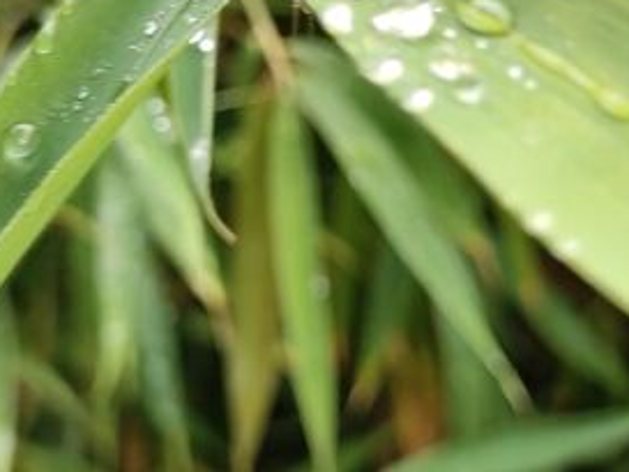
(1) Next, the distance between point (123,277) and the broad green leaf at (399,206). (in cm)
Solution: About 2.6 centimetres apart.
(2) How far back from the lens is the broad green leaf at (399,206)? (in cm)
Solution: The camera is 20.2 centimetres from the broad green leaf at (399,206).
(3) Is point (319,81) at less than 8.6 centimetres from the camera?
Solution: no
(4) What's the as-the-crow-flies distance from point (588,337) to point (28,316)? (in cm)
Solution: Somewhere around 5.6 centimetres.
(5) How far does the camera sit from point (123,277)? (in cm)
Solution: I'd estimate 20.3 centimetres.
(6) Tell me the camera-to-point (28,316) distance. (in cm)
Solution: That's 22.7 centimetres.
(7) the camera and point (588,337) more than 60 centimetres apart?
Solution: no
